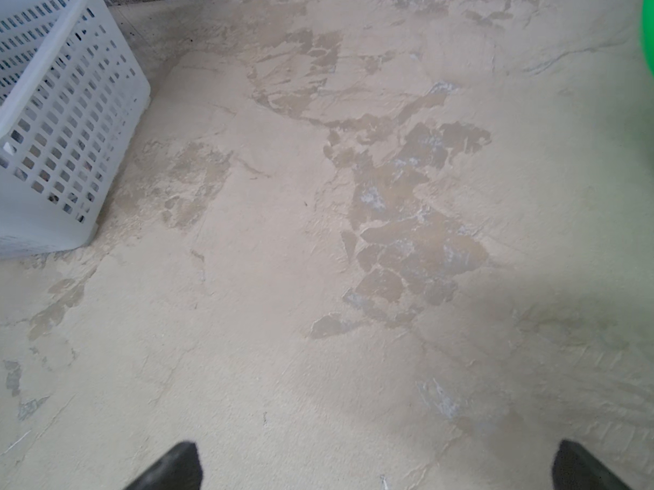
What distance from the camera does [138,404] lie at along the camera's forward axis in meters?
0.261

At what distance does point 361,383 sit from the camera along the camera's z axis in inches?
7.93

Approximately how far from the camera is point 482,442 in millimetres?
163

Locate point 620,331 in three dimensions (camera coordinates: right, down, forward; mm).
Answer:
(143, 39, 157)

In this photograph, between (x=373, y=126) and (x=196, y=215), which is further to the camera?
(x=196, y=215)

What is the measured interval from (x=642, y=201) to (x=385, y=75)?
0.209m

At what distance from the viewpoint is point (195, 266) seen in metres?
0.297

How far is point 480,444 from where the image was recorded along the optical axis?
163mm

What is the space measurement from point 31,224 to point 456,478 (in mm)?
349

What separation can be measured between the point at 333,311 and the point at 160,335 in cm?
13.6

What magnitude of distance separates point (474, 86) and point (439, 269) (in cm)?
14.1

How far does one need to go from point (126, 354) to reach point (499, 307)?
0.860 ft

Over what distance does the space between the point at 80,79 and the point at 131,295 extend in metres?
0.183

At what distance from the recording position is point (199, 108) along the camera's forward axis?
1.299ft

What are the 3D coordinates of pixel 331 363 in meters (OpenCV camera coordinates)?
(0.004, 0.066, 0.214)

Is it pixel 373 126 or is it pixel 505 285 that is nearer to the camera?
pixel 505 285

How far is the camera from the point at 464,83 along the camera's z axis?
10.48 inches

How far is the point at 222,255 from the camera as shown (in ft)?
0.953

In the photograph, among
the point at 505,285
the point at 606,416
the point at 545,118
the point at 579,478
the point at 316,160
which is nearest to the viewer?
the point at 579,478

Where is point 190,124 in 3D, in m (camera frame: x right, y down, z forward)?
(-0.131, -0.112, 0.389)

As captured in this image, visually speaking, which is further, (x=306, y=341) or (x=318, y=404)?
(x=306, y=341)

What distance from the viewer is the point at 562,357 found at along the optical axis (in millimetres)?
164

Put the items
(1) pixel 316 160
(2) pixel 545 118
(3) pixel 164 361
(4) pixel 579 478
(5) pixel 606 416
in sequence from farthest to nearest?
(1) pixel 316 160 > (3) pixel 164 361 > (2) pixel 545 118 > (5) pixel 606 416 > (4) pixel 579 478
